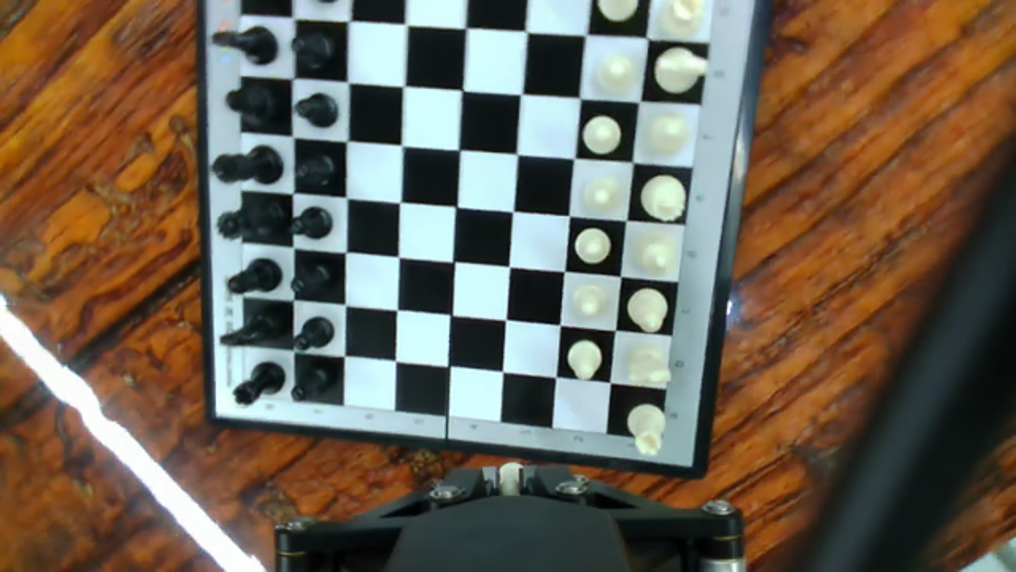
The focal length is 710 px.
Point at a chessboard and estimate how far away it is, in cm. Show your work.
Pixel: (473, 153)
Endpoints: (203, 238), (735, 238)
Size in pixels = 735 - 203 = 532 px
True size: about 22.0 cm
Distance = focal length * true size / size in pixels = 710 * 22.0 / 532 = 29.4 cm
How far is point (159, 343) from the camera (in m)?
0.336
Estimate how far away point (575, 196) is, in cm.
28.2
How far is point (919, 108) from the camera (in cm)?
27.4
